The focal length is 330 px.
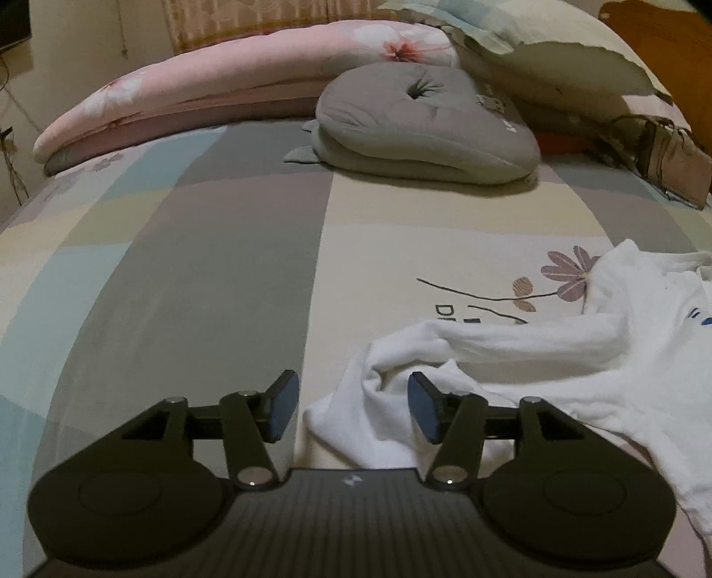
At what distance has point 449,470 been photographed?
61mm

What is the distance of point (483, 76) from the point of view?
1.538ft

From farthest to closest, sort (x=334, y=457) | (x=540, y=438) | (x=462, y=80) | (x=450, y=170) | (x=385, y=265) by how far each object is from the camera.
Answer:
(x=462, y=80), (x=450, y=170), (x=385, y=265), (x=334, y=457), (x=540, y=438)

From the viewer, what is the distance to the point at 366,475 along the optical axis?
61mm

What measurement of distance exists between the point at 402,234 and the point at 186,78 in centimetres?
59.0

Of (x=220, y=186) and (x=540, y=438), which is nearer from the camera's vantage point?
(x=540, y=438)

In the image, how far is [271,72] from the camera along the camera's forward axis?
1.675 feet

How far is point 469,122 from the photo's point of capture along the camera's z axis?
364 millimetres

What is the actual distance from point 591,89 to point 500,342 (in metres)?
0.608

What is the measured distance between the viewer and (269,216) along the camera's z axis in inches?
13.48

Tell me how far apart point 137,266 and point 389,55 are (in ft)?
1.727

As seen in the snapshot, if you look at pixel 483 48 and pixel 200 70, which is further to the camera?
pixel 200 70

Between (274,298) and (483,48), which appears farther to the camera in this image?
(483,48)

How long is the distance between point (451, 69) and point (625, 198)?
1.193 ft

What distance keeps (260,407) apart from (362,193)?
1.027 feet

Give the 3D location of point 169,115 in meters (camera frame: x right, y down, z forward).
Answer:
(-0.411, -0.411, 0.575)

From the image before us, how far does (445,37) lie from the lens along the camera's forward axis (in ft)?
1.542

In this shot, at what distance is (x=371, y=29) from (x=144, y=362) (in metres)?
0.640

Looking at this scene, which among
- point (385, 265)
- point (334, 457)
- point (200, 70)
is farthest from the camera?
point (200, 70)

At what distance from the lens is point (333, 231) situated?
1.055 feet

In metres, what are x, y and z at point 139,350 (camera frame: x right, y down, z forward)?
(-0.176, 0.041, 0.231)

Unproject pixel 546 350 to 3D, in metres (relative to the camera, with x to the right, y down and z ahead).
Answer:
(0.118, 0.031, 0.180)

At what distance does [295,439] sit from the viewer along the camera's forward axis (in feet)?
0.618
